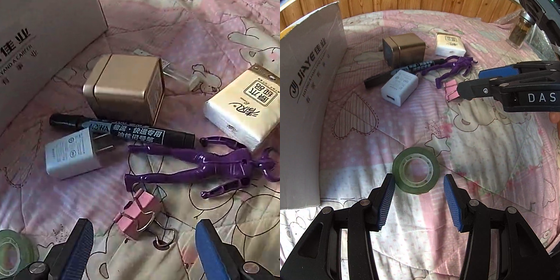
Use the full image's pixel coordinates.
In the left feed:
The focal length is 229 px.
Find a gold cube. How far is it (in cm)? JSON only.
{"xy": [125, 86], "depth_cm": 15.7}
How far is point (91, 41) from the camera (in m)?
0.257
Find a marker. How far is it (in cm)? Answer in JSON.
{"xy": [122, 130], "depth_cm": 18.2}
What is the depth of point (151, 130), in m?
0.176
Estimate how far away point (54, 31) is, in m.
0.204
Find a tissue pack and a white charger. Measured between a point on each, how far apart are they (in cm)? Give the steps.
Tissue pack: pixel (251, 106), depth ≈ 15.6 cm
White charger: pixel (74, 156), depth ≈ 17.0 cm
Offset in the image plane ≈ 14.1 cm
Depth offset = 17.0 - 15.6 = 1.4 cm
Straight-line distance = sqrt(offset in the image plane^2 + depth offset^2) = sqrt(14.1^2 + 1.4^2) = 14.2 cm
